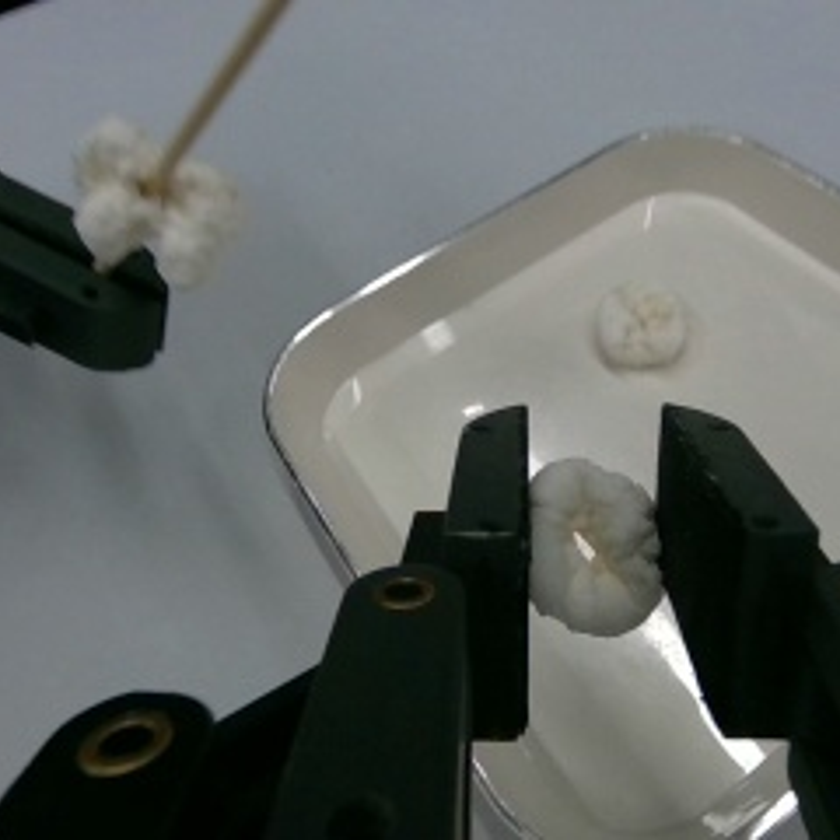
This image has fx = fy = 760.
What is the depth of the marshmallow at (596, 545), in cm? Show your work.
Actual span ≈ 2.1 cm
Opposite edges: (596, 463), (596, 635)
Apparent span = 635 - 463 = 172 px
Depth = focal length × actual span / apparent span = 760 × 2.1 / 172 = 9.3 cm
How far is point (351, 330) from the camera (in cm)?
19.9
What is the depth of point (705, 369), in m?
0.187
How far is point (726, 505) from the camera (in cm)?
7.8
